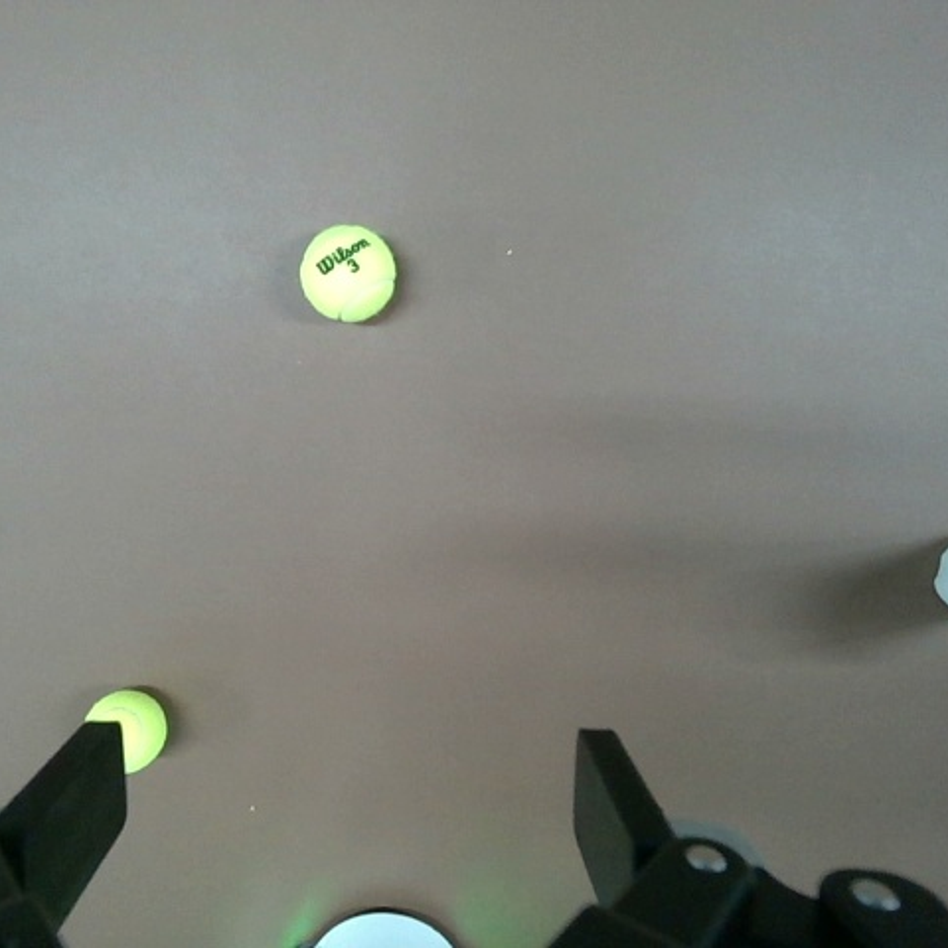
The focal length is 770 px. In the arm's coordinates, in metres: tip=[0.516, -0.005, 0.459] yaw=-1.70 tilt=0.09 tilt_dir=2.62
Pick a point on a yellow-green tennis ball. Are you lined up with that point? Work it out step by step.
Yellow-green tennis ball: at (346, 265)
Spot straight below the gripper: (406, 461)
Error right in the picture: about -0.037 m
Error up in the picture: about 0.147 m
Picture right, in the arm's axes = (cos(yaw), sin(yaw)) = (cos(-1.70), sin(-1.70)) = (-0.129, -0.992)
Picture up, in the arm's axes = (-sin(yaw), cos(yaw)) = (0.992, -0.129)
Move = error right * picture right + error up * picture up = -0.037 * (-0.129, -0.992) + 0.147 * (0.992, -0.129) = (0.151, 0.018) m
New position = tip + move = (0.516, -0.005) + (0.151, 0.018) = (0.667, 0.013) m
Distance to move = sqrt(0.151^2 + 0.018^2) = 0.152 m
Lined up (within 0.02 m)? 0.152 >= 0.02, so no
